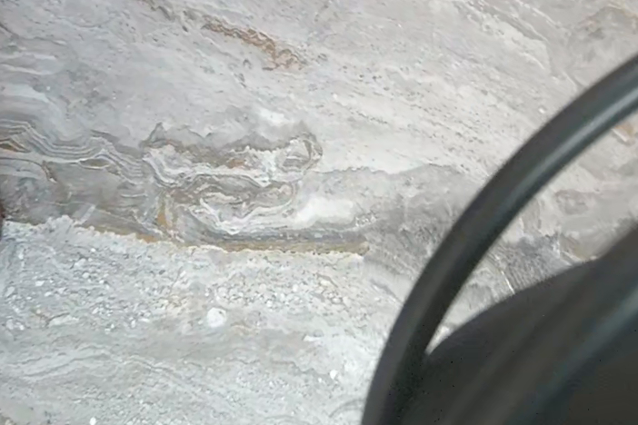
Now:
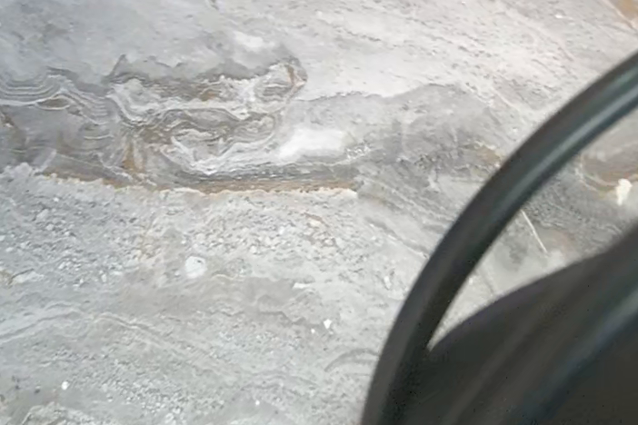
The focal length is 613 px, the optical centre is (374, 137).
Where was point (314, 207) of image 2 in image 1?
[324, 268]
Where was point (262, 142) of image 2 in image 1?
[280, 207]
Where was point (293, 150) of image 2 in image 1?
[307, 216]
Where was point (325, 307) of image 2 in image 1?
[332, 359]
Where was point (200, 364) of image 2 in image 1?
[217, 407]
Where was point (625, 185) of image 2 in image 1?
hidden
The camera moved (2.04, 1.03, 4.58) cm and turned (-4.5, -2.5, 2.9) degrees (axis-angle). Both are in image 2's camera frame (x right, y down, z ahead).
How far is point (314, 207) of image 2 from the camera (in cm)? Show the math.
Same point in image 1: (324, 268)
Lens distortion: small, but non-square pixels can throw off triangulation
Estimated depth: about 30.8 cm
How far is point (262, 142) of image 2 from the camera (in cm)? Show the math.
Same point in image 1: (280, 207)
Lens distortion: small
Without the rotation = (280, 207) rotated by (4.5, 2.5, -2.9) degrees = (310, 162)
Parallax in x = 310 - 262 = 48 px
Pixels from centre = 310 - 374 = -64 px
Depth = (focal length * move right - pixels from centre * move ahead) / parallax = (613 * 2.04 - (-64) * 4.58) / 48 = (1250.52 - (-293.12)) / 48 = 1543.64 / 48 = 32.2 cm
